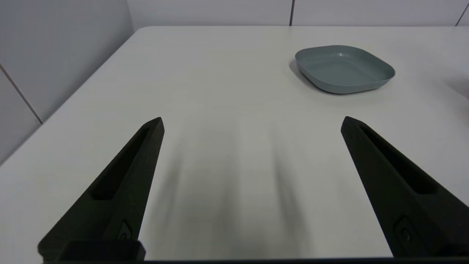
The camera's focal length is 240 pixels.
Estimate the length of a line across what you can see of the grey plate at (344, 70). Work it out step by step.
Physical size ~ 14.0 cm
Edge pixels: (299, 69), (394, 69)
Size in the image = 394 - 299 = 95 px
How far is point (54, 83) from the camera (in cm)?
32.5
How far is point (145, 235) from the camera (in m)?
0.191
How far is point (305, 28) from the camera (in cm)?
56.8
